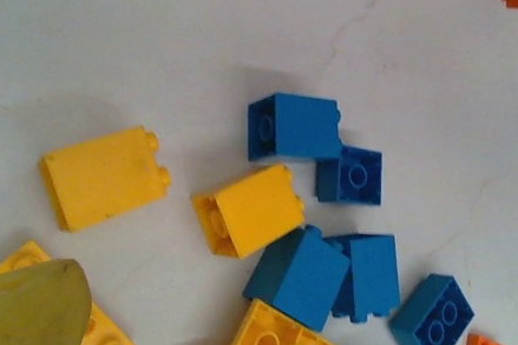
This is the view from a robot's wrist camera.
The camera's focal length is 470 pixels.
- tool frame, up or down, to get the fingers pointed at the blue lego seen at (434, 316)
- down
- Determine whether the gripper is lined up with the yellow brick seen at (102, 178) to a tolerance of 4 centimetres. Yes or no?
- no
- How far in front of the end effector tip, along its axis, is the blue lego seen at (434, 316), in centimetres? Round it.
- 13 centimetres
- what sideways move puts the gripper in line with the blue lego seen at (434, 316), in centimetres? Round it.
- right by 7 centimetres
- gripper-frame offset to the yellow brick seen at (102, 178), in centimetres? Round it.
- left by 8 centimetres; down by 3 centimetres; forward by 8 centimetres
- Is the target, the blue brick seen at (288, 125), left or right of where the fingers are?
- left
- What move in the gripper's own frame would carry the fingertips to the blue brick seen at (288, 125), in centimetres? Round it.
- left by 1 centimetre; down by 4 centimetres; forward by 14 centimetres
